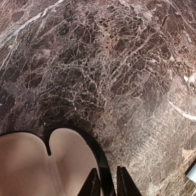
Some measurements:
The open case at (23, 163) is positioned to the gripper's left.
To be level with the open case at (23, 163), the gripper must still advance 0.9 cm.
